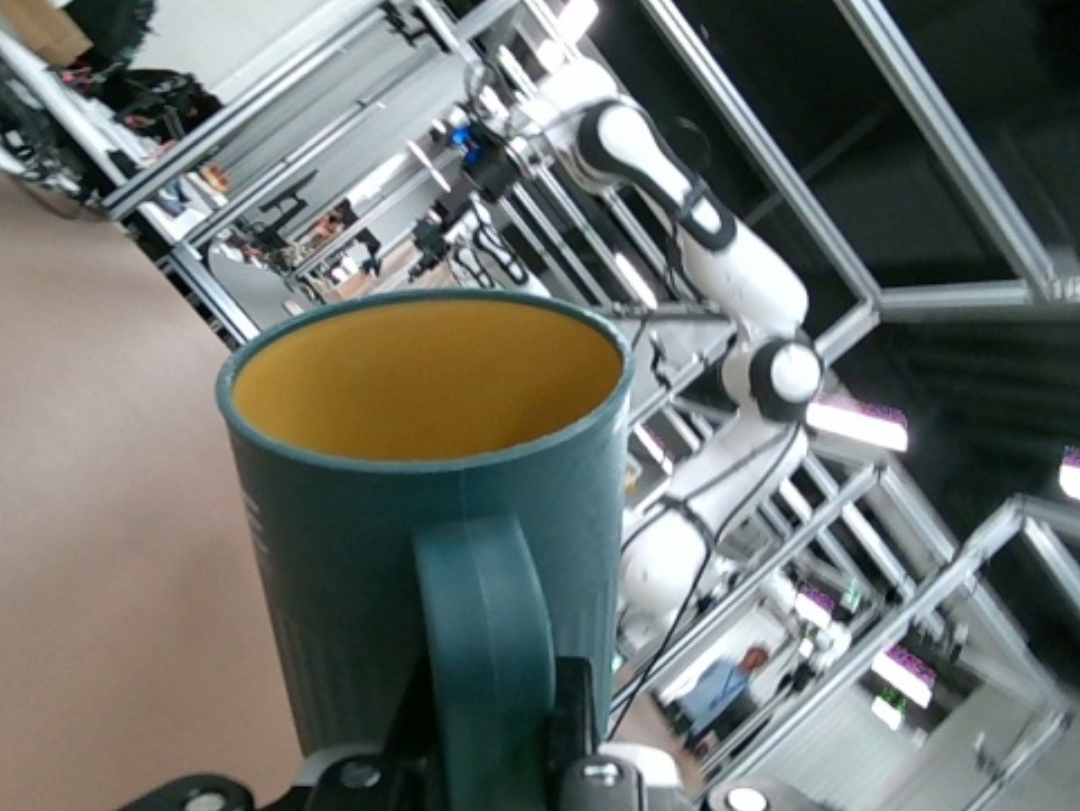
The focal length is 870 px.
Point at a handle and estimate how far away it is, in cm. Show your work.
Position in the image: (487, 614)
Endpoints: (437, 719), (553, 706)
Apparent size = √((553 − 437)² + (719 − 706)²) = 117 px
Actual size ≈ 1.7 cm
Distance from the camera = focal length × actual size ÷ apparent size = 870 × 1.7 ÷ 117 = 12.6 cm
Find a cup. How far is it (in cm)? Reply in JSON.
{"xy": [431, 442], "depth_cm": 21.5}
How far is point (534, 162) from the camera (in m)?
1.210
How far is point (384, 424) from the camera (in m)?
0.209
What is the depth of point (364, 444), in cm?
20.6
